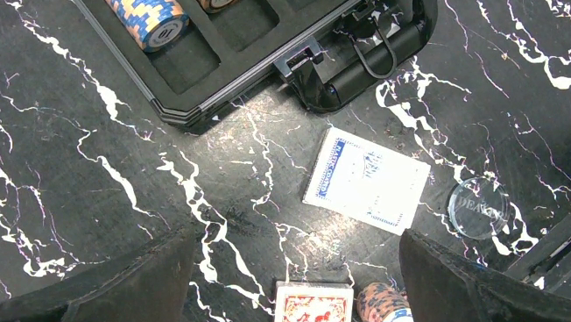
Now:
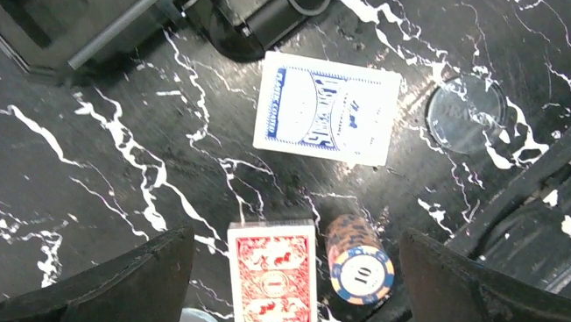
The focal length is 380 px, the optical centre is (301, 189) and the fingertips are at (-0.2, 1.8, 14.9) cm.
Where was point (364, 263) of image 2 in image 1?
out of view
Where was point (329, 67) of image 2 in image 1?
[377, 149]
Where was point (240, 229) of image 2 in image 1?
[289, 287]
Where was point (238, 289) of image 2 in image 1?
out of view
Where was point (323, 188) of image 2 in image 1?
[359, 257]
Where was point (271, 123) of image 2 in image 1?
[324, 184]
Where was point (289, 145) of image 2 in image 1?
[335, 206]
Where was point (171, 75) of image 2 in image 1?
[247, 148]
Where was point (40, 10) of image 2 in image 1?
[168, 66]
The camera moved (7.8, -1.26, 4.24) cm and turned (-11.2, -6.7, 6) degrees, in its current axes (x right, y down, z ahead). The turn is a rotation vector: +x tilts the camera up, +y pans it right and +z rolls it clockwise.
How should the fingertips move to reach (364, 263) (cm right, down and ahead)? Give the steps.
Match in image 1: out of view, so can't triangulate
Depth ≈ 23.8 cm
Right of the camera = (x - centre x) · depth / focal length = (364 - 301) · 23.8 / 380 = 3.9 cm
Down from the camera = (y - centre y) · depth / focal length = (263 - 189) · 23.8 / 380 = 4.6 cm
Offset = (right, down, depth) - fingertips = (3.9, 4.6, 23.8) - (-0.2, 1.8, 14.9) = (4.1, 2.8, 8.9) cm
Between the fingers? no
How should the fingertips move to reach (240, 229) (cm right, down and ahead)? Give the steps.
Match in image 1: (289, 287)
Lens distortion: small
Corrected for the turn = (289, 287) rotated by (11.2, 6.7, -6) degrees = (340, 209)
Disparity in x = 340 - 240 = 100 px
Pixels from centre = 340 - 301 = 39 px
Depth = (focal length · move right - pixels from centre · move ahead) / disparity = (380 · 7.8 - 39 · 4.24) / 100 = (2964 - 165.36) / 100 = 2798.64 / 100 = 28.0 cm
Right of the camera = (x - centre x) · depth / focal length = (240 - 301) · 28.0 / 380 = -4.5 cm
Down from the camera = (y - centre y) · depth / focal length = (229 - 189) · 28.0 / 380 = 2.9 cm
Offset = (right, down, depth) - fingertips = (-4.5, 2.9, 28.0) - (-0.2, 1.8, 14.9) = (-4.3, 1.1, 13.1) cm
Between the fingers? no
